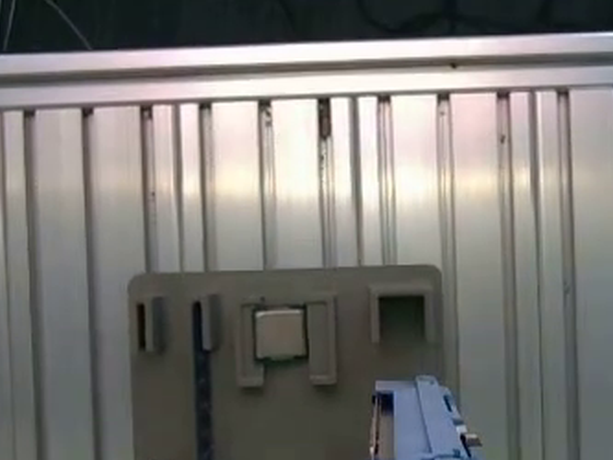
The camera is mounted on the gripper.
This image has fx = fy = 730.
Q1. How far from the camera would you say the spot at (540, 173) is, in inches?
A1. approx. 18.9 in

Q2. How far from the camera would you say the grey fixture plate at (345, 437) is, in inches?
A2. approx. 18.6 in

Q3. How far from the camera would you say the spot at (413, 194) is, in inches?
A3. approx. 19.1 in

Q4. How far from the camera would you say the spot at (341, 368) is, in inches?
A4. approx. 18.7 in

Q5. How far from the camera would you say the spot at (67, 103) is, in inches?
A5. approx. 20.2 in

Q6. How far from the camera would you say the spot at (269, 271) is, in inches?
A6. approx. 19.1 in

